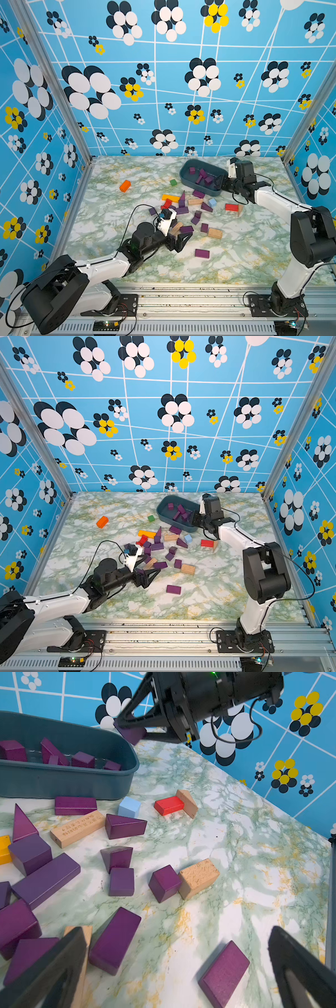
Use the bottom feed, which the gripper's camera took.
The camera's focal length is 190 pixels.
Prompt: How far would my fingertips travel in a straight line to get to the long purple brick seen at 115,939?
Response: 0.121 metres

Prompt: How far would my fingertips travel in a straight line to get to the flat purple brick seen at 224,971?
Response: 0.153 metres

